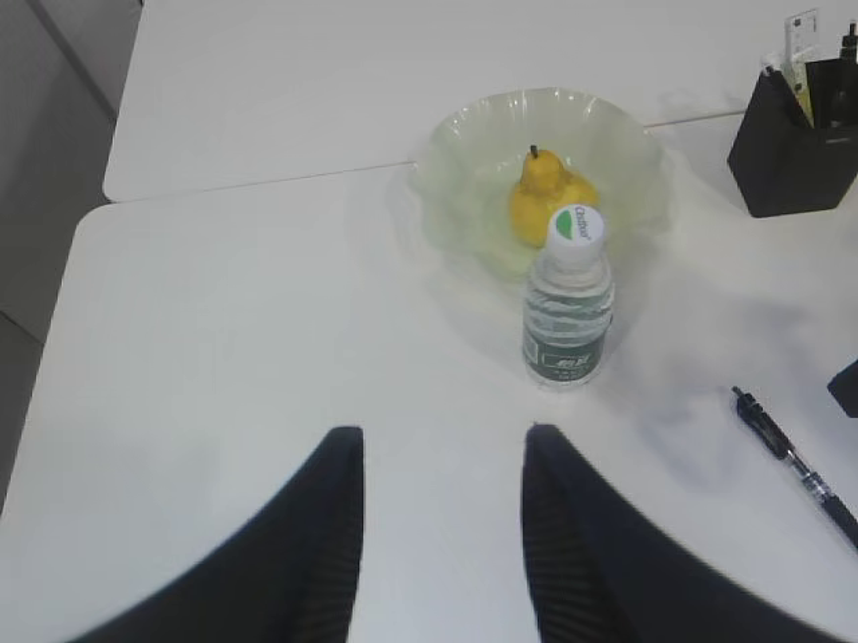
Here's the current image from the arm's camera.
the bottle located at 570,281 sideways correction: Right by 7.9 cm
TCP to the bottle located at 570,281 along tool axis: 26.9 cm
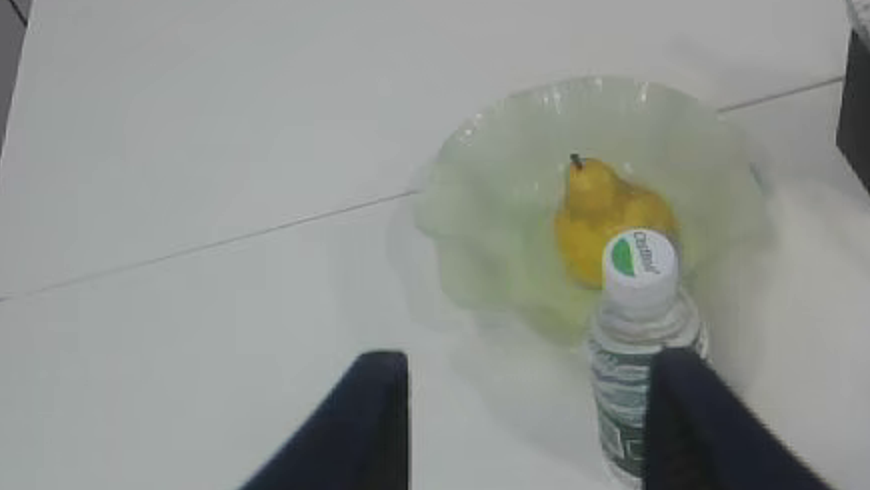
the bottle located at 647,315 sideways correction: Right by 5.5 cm
TCP to the bottle located at 647,315 along tool axis: 26.7 cm
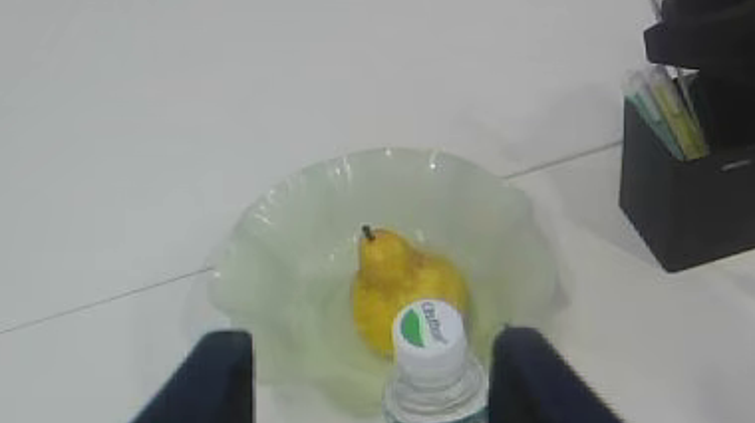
the bottle located at 436,394 sideways correction: Right by 3.4 cm
TCP to the bottle located at 436,394 along tool axis: 26.1 cm
